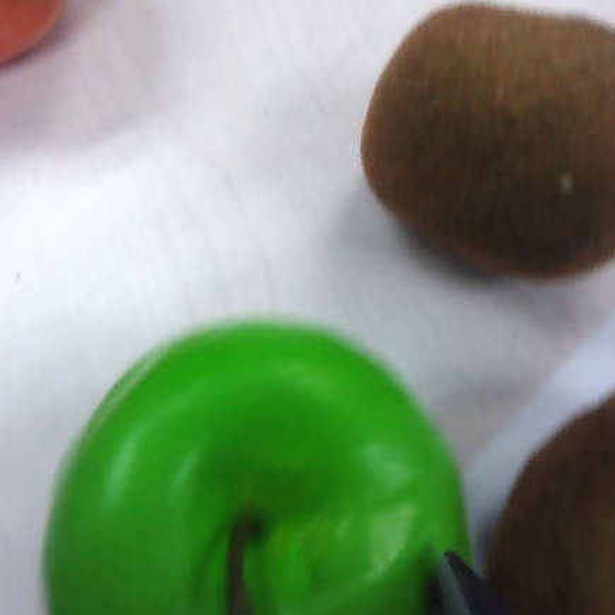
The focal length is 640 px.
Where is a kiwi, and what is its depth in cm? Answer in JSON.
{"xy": [526, 137], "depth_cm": 13.4}
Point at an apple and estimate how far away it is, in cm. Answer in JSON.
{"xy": [260, 492], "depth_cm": 10.6}
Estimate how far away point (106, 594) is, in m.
0.101
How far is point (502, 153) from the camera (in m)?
0.137
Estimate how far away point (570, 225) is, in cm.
13.8
